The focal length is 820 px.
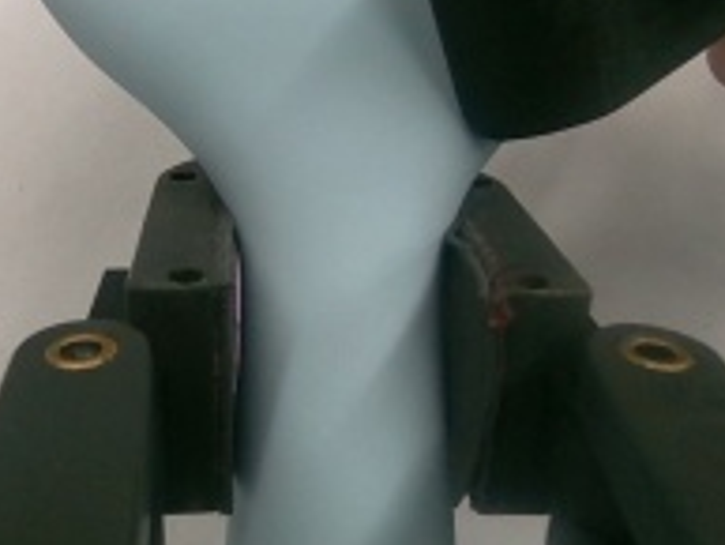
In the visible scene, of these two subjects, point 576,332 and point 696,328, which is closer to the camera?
point 576,332

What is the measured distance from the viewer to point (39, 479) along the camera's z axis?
0.059 metres

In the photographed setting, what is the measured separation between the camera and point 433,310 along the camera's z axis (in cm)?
9.3

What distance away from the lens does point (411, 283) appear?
0.300 ft

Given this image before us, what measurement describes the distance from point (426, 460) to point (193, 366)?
27 mm

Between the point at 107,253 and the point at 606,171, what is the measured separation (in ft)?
0.431

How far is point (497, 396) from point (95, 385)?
0.124ft

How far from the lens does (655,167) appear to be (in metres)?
0.227

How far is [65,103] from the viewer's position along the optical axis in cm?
19.7

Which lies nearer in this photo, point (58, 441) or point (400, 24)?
point (58, 441)

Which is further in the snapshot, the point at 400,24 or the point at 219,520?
the point at 219,520

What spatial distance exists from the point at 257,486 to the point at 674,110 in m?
0.196

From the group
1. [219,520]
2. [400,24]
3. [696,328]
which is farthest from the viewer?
[696,328]

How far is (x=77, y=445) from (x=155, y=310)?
2.0 cm

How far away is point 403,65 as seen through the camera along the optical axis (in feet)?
0.283

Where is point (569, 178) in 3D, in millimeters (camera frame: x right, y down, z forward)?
(53, -24, 218)

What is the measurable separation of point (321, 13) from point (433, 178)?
0.071ft

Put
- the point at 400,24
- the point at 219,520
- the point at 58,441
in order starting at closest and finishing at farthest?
the point at 58,441
the point at 400,24
the point at 219,520

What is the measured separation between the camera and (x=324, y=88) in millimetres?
86

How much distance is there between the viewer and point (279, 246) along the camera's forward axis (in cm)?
9.1

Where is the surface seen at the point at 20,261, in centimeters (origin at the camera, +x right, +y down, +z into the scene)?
(-7.4, -0.2, 17.0)

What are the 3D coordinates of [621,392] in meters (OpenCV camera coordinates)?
(0.022, 0.010, 0.073)

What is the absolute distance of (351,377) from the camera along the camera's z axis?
0.089 meters
